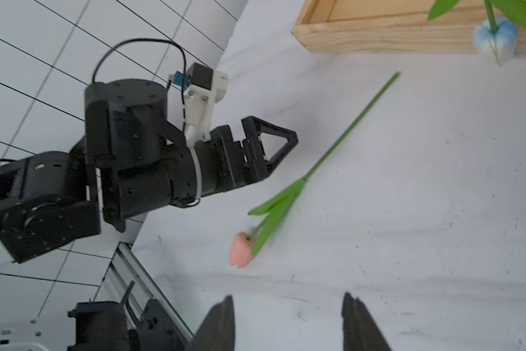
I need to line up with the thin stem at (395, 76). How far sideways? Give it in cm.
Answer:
Right by 13.7 cm
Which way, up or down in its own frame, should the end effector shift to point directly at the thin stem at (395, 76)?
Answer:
Down
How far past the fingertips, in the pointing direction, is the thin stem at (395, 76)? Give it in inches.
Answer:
Roughly 13.9 in
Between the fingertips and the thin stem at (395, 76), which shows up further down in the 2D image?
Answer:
The fingertips
